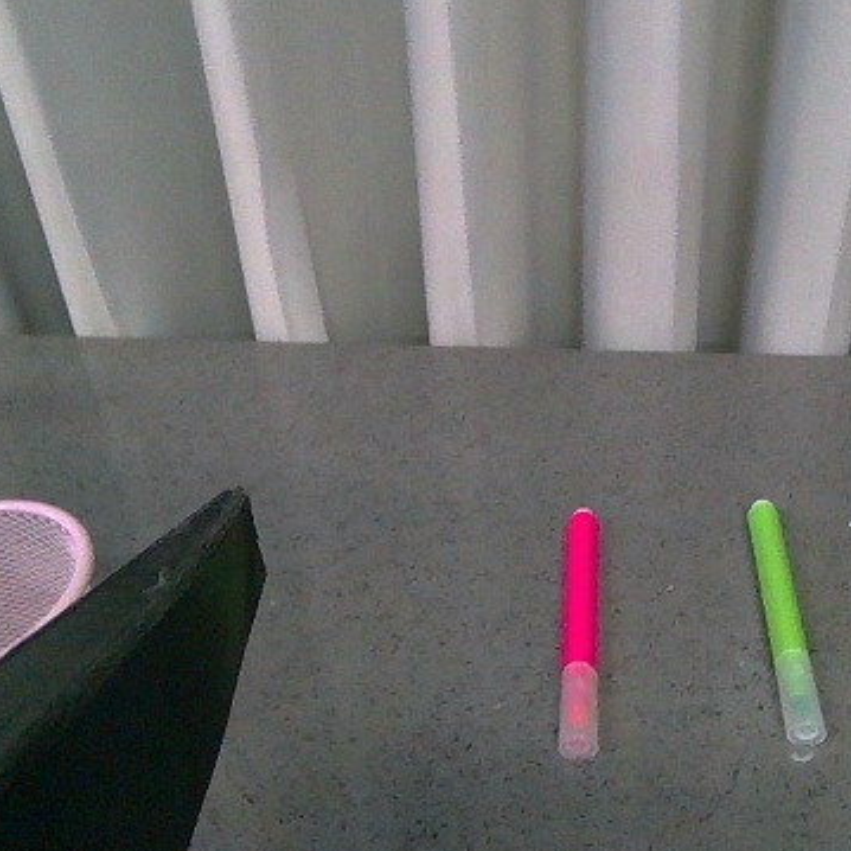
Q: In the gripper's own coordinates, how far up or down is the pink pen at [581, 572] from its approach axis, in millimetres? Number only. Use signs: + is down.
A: 262
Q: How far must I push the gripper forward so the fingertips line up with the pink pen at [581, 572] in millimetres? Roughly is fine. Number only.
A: 249
